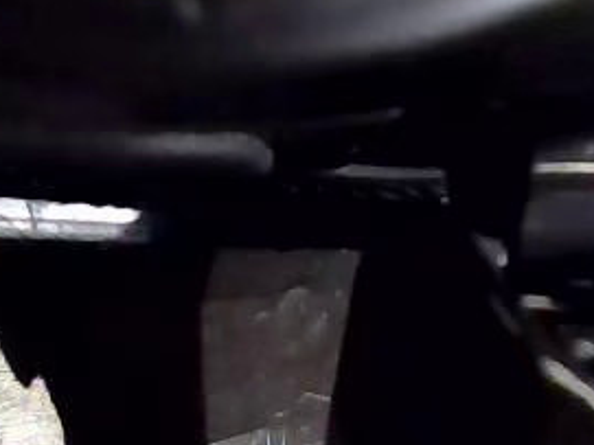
### How far is point (524, 73) from where the picture was taken? Reply in plain English.
It's 5.2 centimeters away.

### Tell me the distance from the viewpoint to point (248, 384). Reply in plain English.
Close to 9.6 centimeters.

### Between point (560, 161) and point (301, 259), which is at greater depth? Reply in plain English.
Point (301, 259) is the more distant one.

### Which is at less depth: point (136, 117) or point (229, 345)? Reply in plain English.
Should be point (136, 117).

### Based on this photo, what's the distance between point (524, 73) and point (301, 259)? Reply in plain English.
It's about 4.6 centimeters.

### What's the distance from my viewpoint to point (220, 9)? Reply in plain English.
Roughly 4.6 centimeters from the viewpoint.

